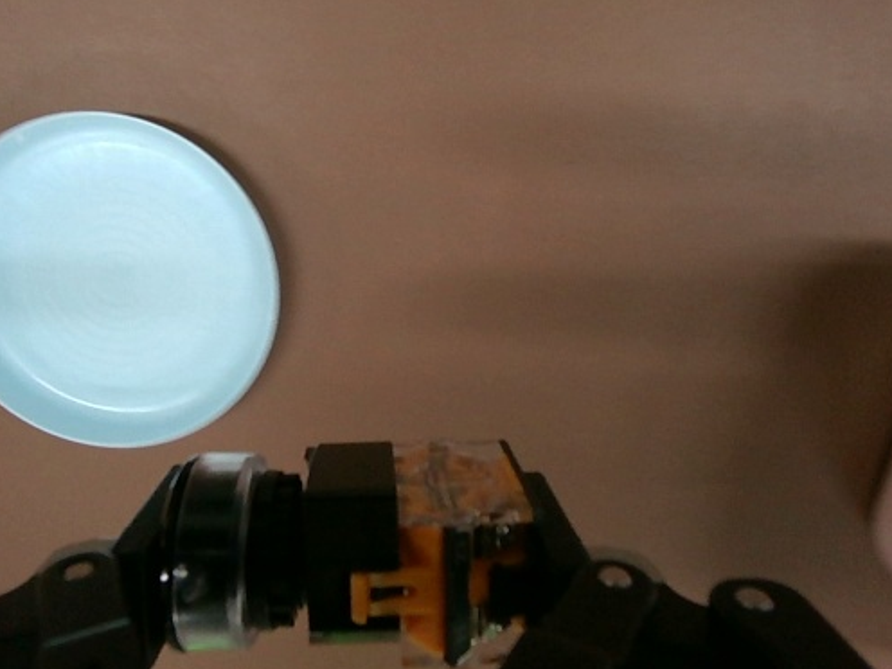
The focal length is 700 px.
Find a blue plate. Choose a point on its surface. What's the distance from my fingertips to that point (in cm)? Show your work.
Where the fingertips would meet: pixel (357, 519), depth ≈ 16.4 cm
Blue plate: pixel (105, 279), depth ≈ 38.2 cm
Forward = object depth − fingertip depth = 38.2 − 16.4 = 21.8 cm
Right of the fingertips ≈ -15.3 cm
Down from the fingertips ≈ -4.9 cm
Distance = √(forward² + right² + down²) = √(21.8² + (-15.3)² + (-4.9)²) = 27.1 cm
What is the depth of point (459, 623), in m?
0.117
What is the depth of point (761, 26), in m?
0.360
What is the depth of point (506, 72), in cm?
36.5
